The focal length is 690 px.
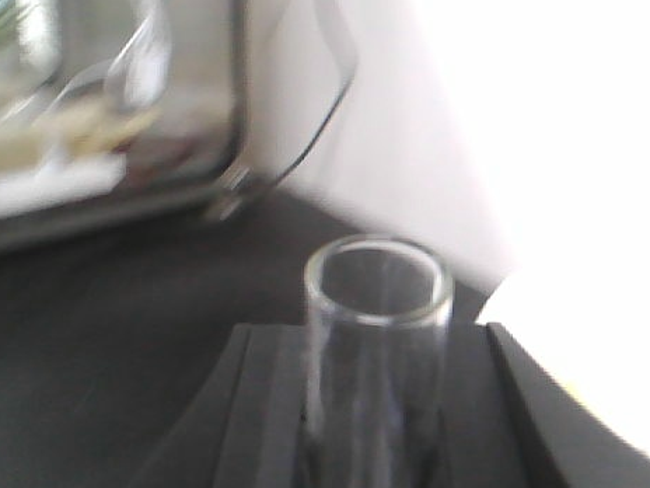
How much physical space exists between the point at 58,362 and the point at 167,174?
1.096ft

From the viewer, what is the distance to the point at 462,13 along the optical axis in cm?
80.2

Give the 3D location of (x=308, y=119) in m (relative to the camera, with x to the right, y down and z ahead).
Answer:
(-0.025, -0.190, 1.057)

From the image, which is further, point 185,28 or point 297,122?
point 297,122

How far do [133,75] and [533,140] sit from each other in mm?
497

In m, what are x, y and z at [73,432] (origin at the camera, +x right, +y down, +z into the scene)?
(-0.206, 0.154, 0.606)

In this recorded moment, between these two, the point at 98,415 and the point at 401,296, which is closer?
the point at 401,296

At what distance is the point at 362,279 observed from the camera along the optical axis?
10.2cm

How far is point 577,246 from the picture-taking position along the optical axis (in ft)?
2.408

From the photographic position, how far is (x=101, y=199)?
35.17 inches

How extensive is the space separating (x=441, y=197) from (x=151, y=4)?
43.9cm

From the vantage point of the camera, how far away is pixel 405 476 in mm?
93

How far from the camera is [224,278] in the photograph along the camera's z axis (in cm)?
85.7

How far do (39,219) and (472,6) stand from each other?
0.563 m

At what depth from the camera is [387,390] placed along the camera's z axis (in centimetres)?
9.4

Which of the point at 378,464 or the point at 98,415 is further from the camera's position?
the point at 98,415

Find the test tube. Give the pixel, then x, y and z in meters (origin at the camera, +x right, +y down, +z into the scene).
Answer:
[376,394], at (0.007, 0.020, 0.094)

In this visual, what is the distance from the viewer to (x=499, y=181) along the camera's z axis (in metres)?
0.806
